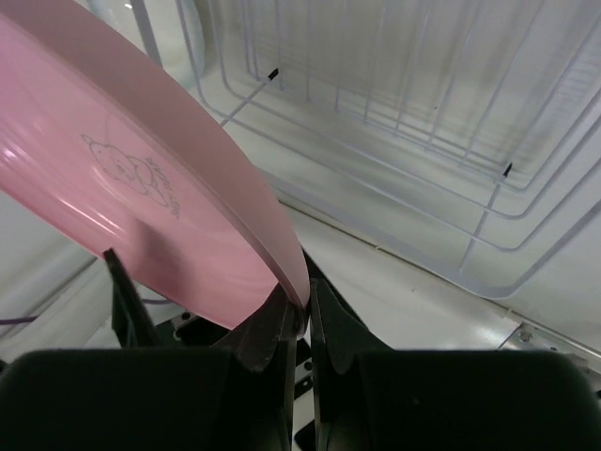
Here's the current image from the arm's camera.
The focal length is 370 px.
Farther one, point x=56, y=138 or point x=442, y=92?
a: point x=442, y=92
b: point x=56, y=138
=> a
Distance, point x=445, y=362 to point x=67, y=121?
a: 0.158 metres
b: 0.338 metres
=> a
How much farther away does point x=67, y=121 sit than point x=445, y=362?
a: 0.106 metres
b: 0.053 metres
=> a
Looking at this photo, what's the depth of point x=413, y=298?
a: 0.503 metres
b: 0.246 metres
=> a
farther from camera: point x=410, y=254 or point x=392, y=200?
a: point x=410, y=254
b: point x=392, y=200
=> b
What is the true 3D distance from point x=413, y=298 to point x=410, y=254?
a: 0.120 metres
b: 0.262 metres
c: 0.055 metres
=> b
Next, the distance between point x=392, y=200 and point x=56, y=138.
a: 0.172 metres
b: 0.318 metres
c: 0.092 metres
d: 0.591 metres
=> b
